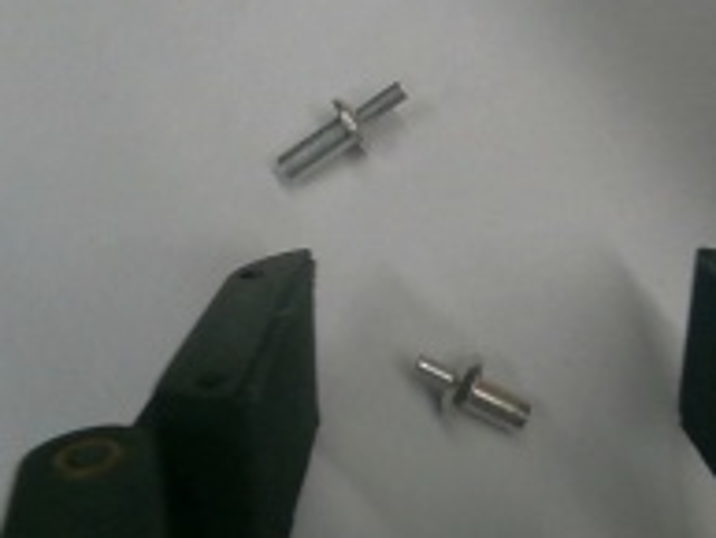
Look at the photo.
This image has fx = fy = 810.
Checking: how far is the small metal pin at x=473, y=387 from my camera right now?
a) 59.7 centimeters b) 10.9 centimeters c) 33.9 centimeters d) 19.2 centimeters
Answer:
b
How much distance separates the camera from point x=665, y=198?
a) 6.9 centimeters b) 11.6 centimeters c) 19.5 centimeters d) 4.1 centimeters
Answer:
b
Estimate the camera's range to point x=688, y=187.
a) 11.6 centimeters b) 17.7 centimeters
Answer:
a
